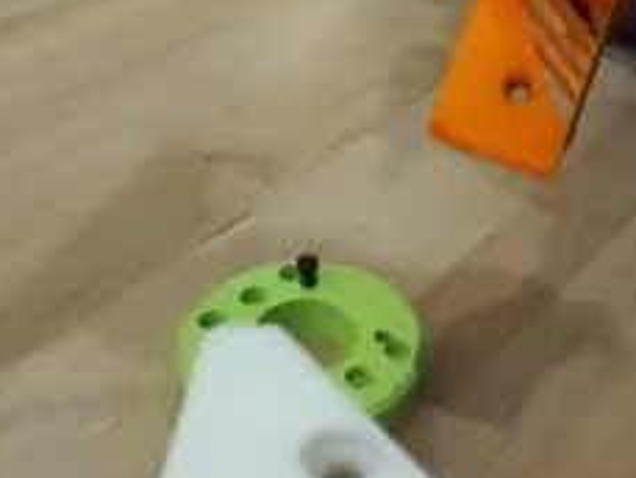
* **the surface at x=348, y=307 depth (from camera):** 38.9 cm.
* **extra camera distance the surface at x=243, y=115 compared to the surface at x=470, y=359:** 13.7 cm.
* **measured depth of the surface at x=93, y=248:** 44.8 cm.
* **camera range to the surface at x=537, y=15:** 27.1 cm.
